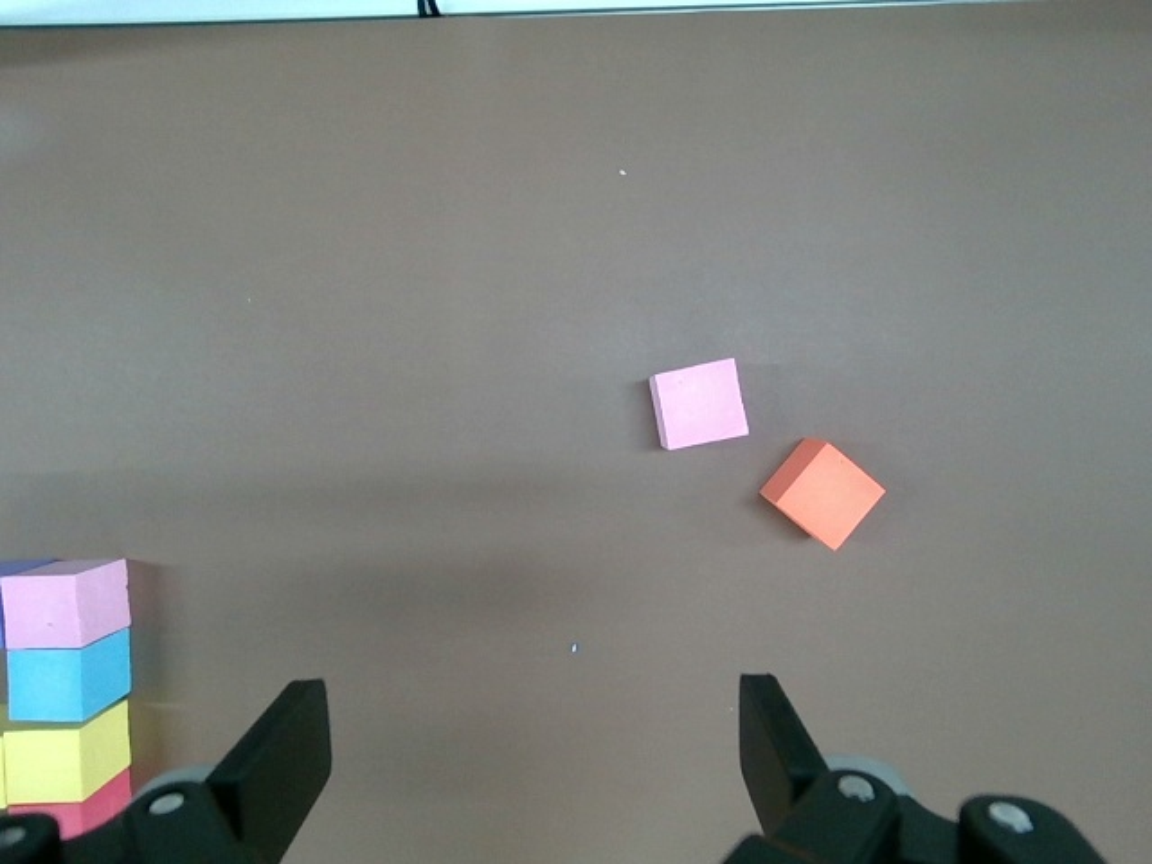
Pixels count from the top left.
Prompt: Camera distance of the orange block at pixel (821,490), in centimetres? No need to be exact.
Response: 54 cm

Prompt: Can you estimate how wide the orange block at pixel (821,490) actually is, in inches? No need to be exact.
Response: 3 in

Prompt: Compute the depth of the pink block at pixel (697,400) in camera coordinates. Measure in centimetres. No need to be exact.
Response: 54 cm

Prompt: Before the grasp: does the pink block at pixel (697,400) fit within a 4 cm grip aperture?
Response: no

